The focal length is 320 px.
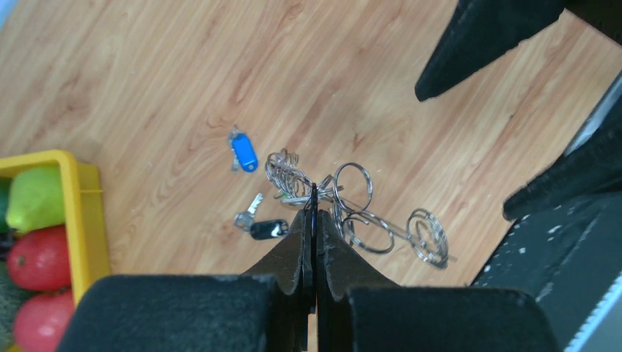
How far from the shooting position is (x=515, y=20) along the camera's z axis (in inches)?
5.69

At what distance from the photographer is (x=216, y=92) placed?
402mm

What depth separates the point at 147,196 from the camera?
409mm

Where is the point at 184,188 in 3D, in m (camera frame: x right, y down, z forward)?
(-0.169, 0.013, 0.404)

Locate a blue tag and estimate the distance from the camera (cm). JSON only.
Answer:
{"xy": [243, 150], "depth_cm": 39.1}

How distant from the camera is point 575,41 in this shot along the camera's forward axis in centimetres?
35.9

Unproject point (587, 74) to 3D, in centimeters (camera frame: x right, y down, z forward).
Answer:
(30.9, -11.9, 35.7)

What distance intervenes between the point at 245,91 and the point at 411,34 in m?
0.21

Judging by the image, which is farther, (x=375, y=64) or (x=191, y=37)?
(x=191, y=37)

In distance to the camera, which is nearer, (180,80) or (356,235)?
(356,235)

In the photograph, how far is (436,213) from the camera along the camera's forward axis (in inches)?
14.62

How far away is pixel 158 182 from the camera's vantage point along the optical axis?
1.339 ft

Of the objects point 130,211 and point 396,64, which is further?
point 130,211

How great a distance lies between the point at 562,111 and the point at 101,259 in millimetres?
582

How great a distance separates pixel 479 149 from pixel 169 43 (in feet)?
1.35

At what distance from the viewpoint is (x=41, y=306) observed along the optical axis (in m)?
0.35

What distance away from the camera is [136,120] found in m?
0.41

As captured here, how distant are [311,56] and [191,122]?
173 millimetres
